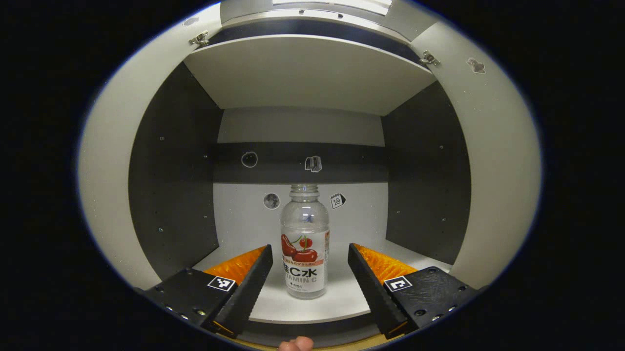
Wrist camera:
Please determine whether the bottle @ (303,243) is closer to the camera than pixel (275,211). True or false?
true
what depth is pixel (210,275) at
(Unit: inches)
The camera is 2.7 in from pixel (210,275).
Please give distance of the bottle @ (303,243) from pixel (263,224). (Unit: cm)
Just about 23.4 cm.
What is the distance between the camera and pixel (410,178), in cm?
Looks like 31.4 cm.
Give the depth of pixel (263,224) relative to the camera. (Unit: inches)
14.0 in, roughly.
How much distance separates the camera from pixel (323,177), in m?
0.383 m, roughly.
